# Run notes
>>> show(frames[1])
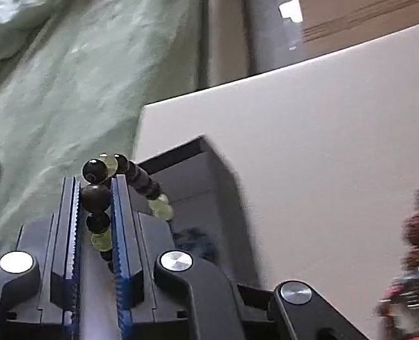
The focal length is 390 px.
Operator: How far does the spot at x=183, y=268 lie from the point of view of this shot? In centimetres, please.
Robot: 8.6
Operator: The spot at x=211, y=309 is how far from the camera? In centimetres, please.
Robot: 7.6
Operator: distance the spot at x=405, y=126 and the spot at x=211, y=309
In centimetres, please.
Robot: 21.7
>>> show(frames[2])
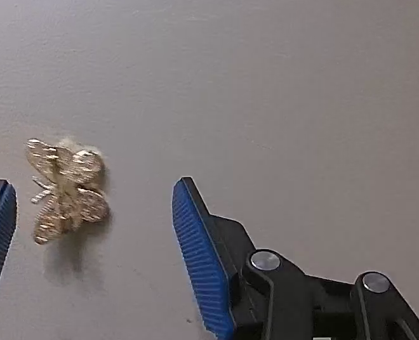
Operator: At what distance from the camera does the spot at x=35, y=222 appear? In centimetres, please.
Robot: 14.6
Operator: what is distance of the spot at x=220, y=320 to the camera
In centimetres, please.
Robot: 8.3
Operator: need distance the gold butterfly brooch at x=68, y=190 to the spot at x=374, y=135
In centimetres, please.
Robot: 12.5
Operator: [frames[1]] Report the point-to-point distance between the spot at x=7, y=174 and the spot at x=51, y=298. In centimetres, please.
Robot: 40.4
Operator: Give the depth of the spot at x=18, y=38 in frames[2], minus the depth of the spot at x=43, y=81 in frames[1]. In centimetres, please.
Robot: -33.4
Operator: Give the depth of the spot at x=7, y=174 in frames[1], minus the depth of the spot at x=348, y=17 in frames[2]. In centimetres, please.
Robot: 26.2
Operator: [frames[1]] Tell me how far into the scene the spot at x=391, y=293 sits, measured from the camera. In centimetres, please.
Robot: 19.7
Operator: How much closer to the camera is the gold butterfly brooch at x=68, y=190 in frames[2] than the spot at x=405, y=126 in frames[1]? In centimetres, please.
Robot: 9.4
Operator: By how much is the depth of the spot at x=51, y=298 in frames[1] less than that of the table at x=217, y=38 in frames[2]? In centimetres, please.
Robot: 8.6
